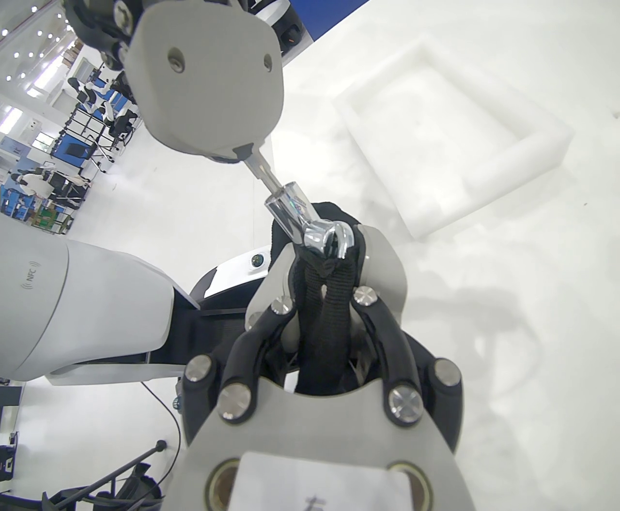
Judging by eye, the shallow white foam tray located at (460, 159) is 26.0 cm from the camera.
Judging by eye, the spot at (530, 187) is 21.7 cm from the camera.
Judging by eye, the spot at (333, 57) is 46.4 cm from the camera.
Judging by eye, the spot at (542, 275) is 19.2 cm from the camera.
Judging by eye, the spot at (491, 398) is 18.4 cm from the camera.
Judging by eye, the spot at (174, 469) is 118.8 cm from the camera.
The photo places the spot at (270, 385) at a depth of 6.2 cm.
